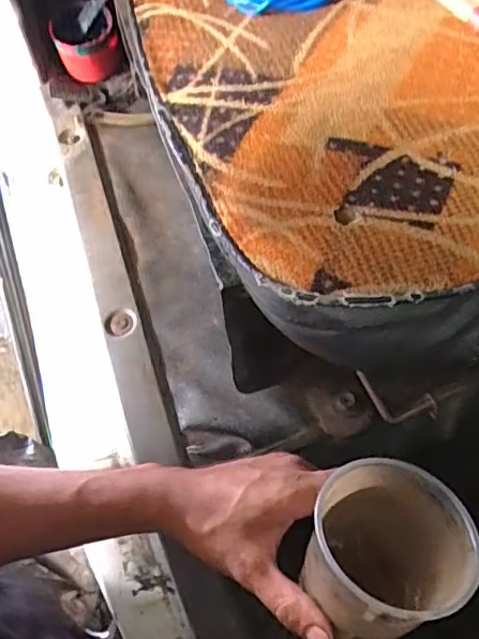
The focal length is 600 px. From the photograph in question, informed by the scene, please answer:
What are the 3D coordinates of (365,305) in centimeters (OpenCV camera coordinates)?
(6.0, -0.7, 28.0)

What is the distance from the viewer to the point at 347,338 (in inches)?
11.40

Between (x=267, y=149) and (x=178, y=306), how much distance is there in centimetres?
21.7

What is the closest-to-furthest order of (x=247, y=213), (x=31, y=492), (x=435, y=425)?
(x=247, y=213) → (x=31, y=492) → (x=435, y=425)

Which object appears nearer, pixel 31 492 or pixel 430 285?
pixel 430 285

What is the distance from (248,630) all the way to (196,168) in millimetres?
352

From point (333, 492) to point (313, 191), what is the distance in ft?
0.584

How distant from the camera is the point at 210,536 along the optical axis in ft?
1.257

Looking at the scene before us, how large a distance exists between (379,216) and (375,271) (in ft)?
0.097

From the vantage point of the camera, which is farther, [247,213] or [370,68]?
[370,68]

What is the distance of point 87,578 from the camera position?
96.1 centimetres

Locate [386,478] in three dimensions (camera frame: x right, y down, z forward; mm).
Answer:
(91, 98, 362)

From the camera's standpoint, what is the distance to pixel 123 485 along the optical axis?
410 mm

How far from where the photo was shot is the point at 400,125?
1.062ft

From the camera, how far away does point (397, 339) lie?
0.940 feet

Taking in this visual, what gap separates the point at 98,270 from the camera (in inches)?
21.12

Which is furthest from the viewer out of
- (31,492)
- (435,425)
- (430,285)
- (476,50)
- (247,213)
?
(435,425)

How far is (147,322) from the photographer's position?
51.7 centimetres

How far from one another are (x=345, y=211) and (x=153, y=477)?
0.772 ft

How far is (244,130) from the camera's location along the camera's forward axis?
1.112 ft

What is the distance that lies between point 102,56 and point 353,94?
0.427m

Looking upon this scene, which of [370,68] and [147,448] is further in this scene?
[147,448]

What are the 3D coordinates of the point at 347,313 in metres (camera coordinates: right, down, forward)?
(0.052, -0.003, 0.283)
